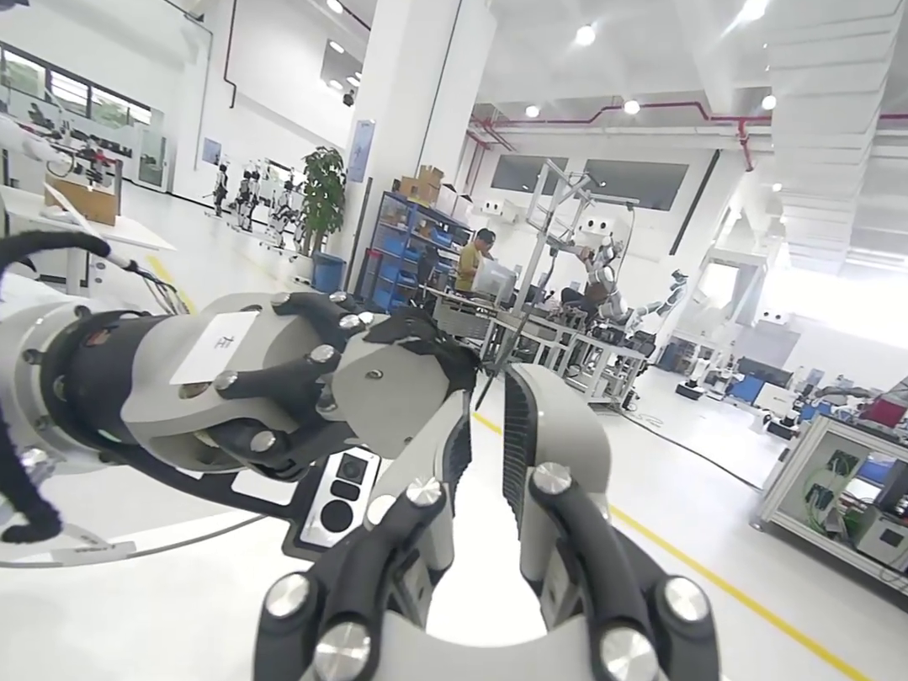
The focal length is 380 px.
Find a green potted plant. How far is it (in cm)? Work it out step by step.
Location: (323, 192)
Edge pixels: (321, 245), (325, 147)
Size in pixels = √((325 - 321)² + (245 - 147)²) = 98 px
Actual size ≈ 125.4 cm
Depth = focal length × actual size / size in pixels = 380 × 125.4 / 98 = 486.2 cm
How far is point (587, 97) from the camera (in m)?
5.884
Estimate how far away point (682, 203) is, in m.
6.026
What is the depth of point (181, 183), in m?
6.141
